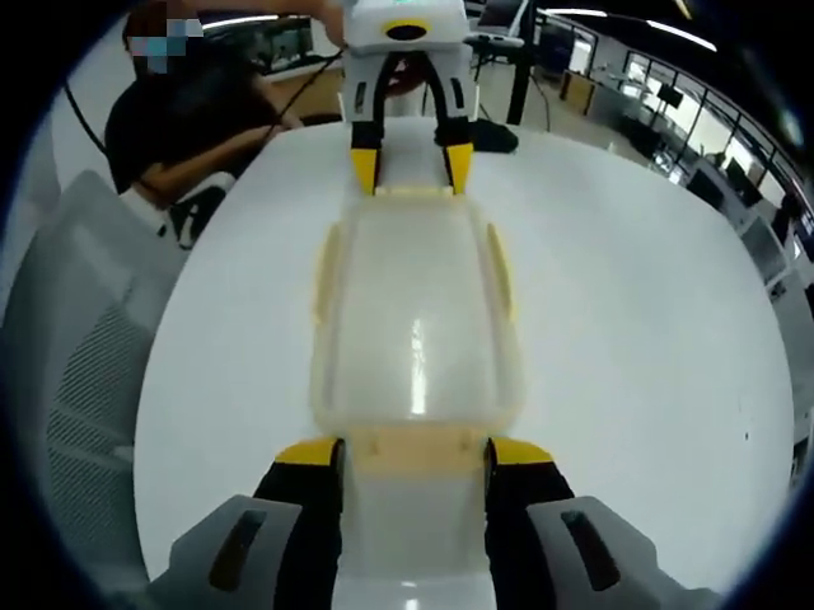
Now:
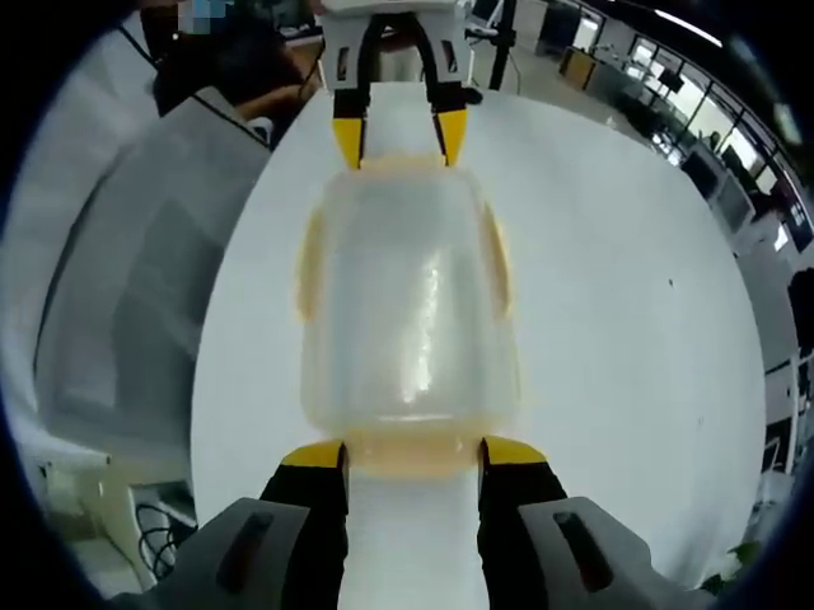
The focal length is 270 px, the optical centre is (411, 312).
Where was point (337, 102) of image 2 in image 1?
moved
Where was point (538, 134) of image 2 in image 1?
[605, 206]
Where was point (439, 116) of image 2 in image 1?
moved
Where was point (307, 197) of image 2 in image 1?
[210, 406]
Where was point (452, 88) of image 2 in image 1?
moved
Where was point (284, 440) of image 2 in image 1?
out of view
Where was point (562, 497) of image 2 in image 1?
on the gripper
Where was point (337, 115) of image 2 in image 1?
moved
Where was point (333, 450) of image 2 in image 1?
on the gripper
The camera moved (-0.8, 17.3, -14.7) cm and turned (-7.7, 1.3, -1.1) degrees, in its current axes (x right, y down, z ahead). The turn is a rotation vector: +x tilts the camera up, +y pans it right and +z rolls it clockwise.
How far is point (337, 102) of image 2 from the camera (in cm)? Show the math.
In image 1: it moved, so can't triangulate
Depth ≈ 13.8 cm
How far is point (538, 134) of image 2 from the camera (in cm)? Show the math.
In image 1: (605, 206)
Lens distortion: too large to triangulate
Depth ≈ 36.4 cm
